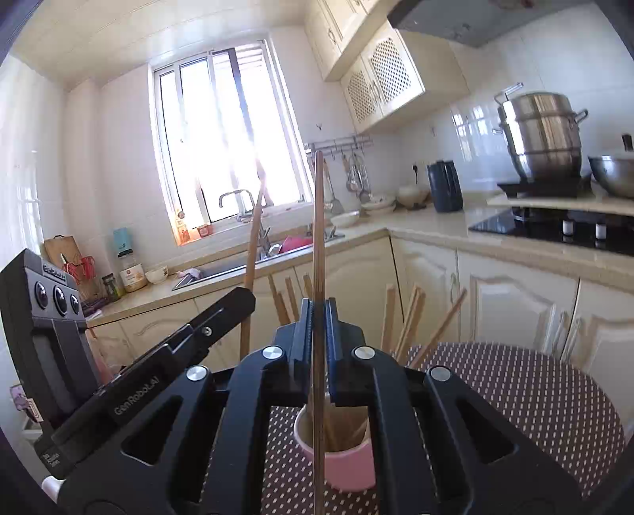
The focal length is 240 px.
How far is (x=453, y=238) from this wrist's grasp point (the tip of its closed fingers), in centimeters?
65.9

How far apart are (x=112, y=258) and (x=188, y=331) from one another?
62.77 inches

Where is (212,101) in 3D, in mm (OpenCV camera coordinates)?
(-738, -1001, 1381)

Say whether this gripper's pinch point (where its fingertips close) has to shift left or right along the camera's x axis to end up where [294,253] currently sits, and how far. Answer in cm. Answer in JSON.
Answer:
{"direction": "left", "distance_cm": 10.2}

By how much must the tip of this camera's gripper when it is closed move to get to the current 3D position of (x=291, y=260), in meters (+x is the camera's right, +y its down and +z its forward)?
(-0.106, 0.024, 0.824)

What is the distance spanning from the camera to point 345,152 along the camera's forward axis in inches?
60.39

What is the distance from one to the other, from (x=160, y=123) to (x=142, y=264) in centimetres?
96.3

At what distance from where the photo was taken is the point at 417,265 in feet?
2.944

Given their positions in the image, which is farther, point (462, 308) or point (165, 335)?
point (165, 335)

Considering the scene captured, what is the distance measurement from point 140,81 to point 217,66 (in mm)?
605

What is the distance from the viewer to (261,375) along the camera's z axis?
0.066 metres

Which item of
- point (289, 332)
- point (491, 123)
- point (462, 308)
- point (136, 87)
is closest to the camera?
point (289, 332)

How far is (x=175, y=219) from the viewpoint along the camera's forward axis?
4.431 feet

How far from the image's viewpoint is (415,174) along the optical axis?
156.8 cm

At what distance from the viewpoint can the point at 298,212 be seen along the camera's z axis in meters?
1.522

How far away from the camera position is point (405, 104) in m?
0.982

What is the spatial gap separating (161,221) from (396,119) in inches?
61.04

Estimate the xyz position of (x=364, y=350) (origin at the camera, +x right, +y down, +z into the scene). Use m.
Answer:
(0.016, 0.037, 0.080)

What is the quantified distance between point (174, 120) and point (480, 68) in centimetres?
186.6

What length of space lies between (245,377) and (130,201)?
1668 mm

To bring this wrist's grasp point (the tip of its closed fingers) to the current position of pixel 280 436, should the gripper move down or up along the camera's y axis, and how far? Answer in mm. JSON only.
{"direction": "down", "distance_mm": 239}

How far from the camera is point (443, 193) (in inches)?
37.69

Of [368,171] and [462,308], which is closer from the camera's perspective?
[462,308]

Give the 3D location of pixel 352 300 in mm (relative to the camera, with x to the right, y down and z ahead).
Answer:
(145, 242, 1037)

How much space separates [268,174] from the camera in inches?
61.21

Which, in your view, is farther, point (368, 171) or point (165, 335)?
point (368, 171)

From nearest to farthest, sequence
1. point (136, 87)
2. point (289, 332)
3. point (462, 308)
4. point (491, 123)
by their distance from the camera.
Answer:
point (289, 332) < point (462, 308) < point (491, 123) < point (136, 87)
